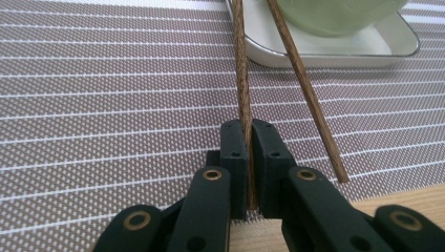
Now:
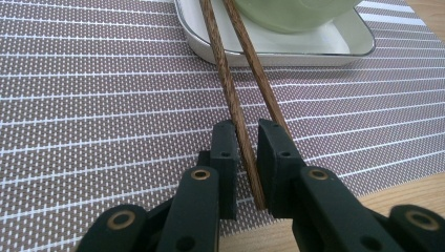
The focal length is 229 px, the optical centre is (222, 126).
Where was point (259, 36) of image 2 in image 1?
[303, 39]
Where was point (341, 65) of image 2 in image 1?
[383, 66]
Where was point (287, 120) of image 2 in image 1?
[330, 116]
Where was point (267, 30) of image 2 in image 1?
[309, 34]
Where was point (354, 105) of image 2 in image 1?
[397, 105]
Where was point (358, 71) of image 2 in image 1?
[401, 72]
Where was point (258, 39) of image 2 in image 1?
[302, 42]
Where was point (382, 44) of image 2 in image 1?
[427, 45]
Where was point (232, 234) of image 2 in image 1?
hidden
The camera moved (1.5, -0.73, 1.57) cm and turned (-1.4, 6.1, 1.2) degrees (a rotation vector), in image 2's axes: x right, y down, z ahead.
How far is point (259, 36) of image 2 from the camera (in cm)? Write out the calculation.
Match in image 1: (303, 39)
Lens distortion: small
Corrected for the turn = (303, 39) rotated by (1.4, -6.1, -1.2) degrees = (275, 34)
Disparity in x = 275 - 259 = 16 px
Pixels from centre = 275 - 222 = 53 px
Depth = (focal length * move right - pixels from centre * move ahead) / disparity = (229 * 1.5 - 53 * 1.57) / 16 = (343.5 - 83.21) / 16 = 260.29 / 16 = 16.3 cm
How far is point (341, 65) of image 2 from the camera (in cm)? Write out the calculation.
Match in image 1: (383, 66)
Lens distortion: small
Corrected for the turn = (383, 66) rotated by (1.4, -6.1, -1.2) degrees = (349, 61)
Disparity in x = 349 - 341 = 8 px, too small to triangulate
Estimated depth: about 17.4 cm
